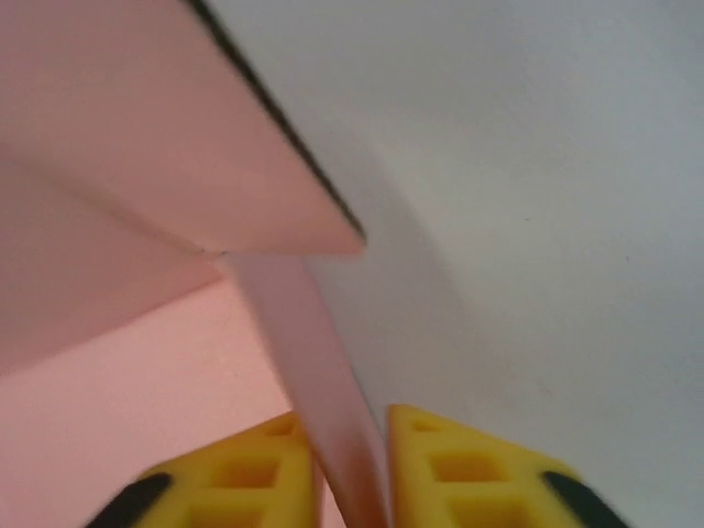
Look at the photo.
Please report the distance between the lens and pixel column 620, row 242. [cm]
9.7
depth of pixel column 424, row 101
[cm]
9.9
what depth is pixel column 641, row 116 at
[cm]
9.3
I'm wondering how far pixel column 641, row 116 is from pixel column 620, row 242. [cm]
2.8
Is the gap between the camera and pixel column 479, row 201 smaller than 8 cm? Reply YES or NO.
NO
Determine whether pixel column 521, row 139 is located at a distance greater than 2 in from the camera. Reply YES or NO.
YES
